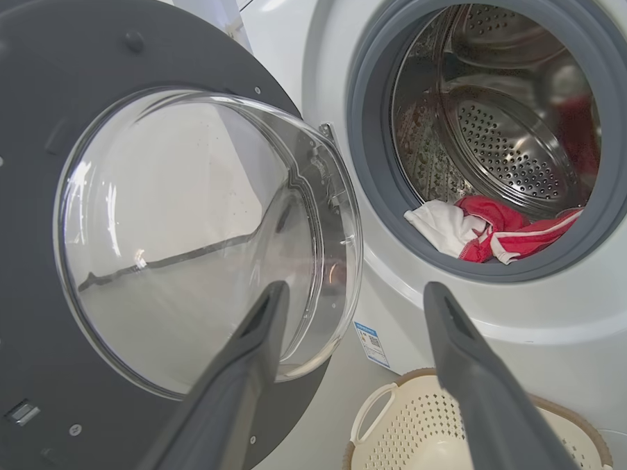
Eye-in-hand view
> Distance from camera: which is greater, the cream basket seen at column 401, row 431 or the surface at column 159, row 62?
the cream basket seen at column 401, row 431
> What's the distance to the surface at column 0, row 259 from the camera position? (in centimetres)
roughly 18.8 centimeters
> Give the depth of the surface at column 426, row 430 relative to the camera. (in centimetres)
roughly 48.6 centimeters
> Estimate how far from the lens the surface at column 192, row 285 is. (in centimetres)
roughly 27.1 centimeters
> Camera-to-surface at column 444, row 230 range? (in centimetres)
roughly 44.6 centimeters
